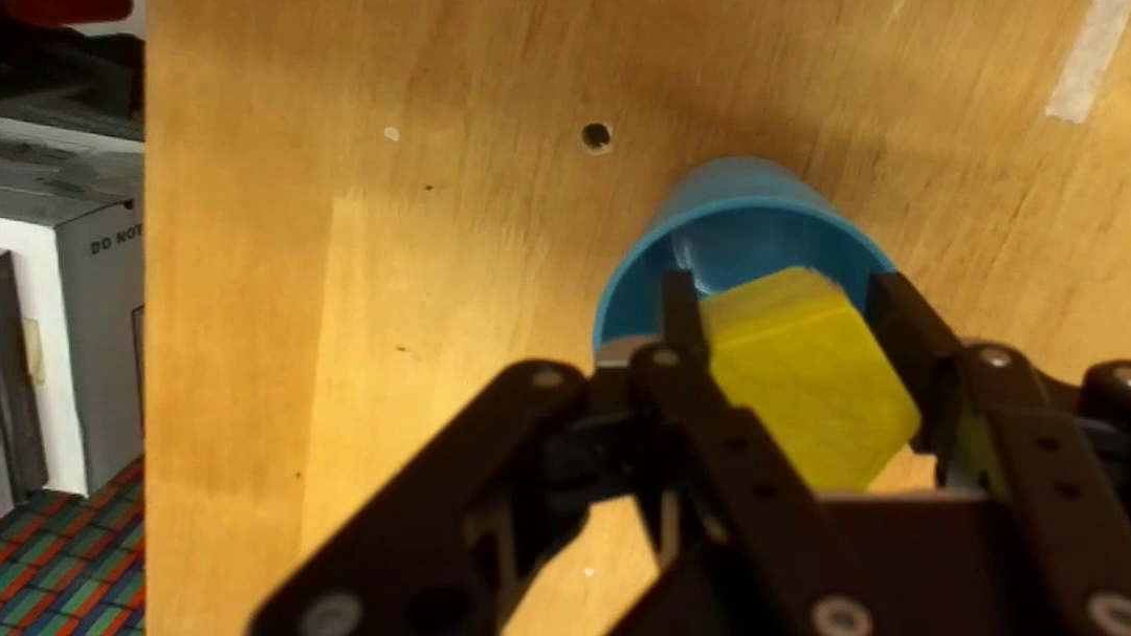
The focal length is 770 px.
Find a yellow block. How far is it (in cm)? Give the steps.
Pixel: (803, 370)
Edges: (745, 285), (877, 474)
Size in pixels = √((877 − 745)² + (474 − 285)²) = 231 px
Physical size ≈ 4.6 cm
Distance = focal length × physical size ÷ size in pixels = 770 × 4.6 ÷ 231 = 15.3 cm
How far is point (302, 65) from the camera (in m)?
0.247
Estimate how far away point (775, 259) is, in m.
0.253
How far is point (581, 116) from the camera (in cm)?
24.6
